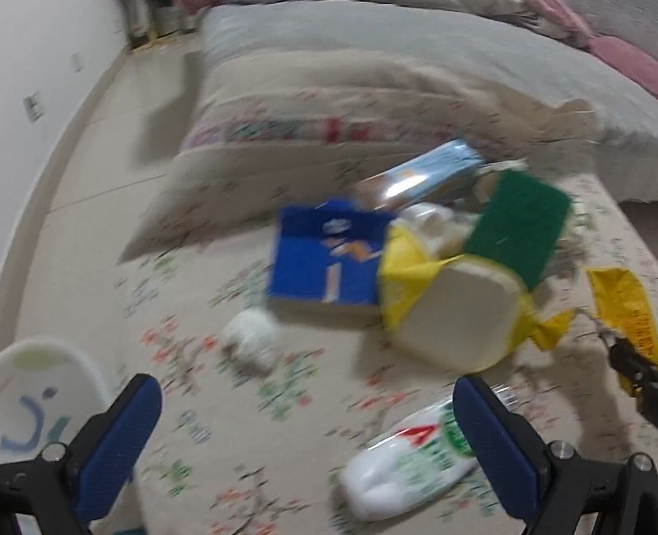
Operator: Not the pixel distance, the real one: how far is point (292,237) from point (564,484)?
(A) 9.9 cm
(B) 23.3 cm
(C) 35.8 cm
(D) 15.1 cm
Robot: B
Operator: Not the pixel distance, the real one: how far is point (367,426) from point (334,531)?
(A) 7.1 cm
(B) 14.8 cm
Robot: A
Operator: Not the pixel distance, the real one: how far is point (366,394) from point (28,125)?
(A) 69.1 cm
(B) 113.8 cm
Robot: B
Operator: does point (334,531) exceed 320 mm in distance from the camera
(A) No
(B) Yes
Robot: A
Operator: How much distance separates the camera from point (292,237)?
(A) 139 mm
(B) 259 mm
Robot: B
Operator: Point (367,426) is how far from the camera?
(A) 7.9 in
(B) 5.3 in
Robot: A
